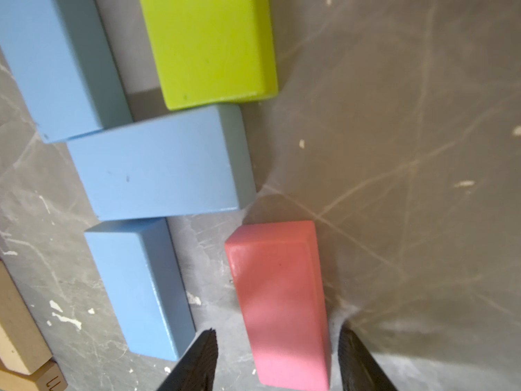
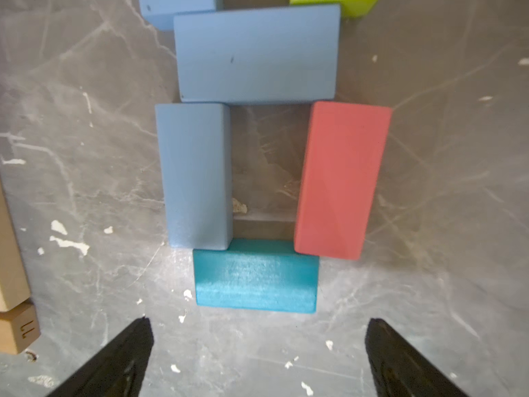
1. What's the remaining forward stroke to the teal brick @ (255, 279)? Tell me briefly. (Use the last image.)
It's 2.0 centimeters.
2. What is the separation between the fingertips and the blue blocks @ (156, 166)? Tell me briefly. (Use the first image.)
About 7.7 centimeters from the blue blocks @ (156, 166).
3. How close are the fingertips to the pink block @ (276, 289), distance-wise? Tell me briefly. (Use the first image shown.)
I'd put it at 3.2 centimeters.
